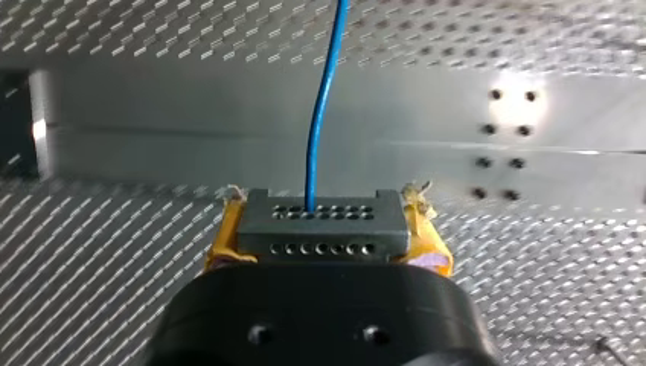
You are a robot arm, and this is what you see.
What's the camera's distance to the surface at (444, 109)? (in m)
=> 0.425 m
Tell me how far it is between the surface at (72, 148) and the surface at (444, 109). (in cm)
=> 35.2 cm
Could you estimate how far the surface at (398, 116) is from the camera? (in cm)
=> 43.2 cm
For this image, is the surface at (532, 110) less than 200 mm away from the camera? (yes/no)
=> no
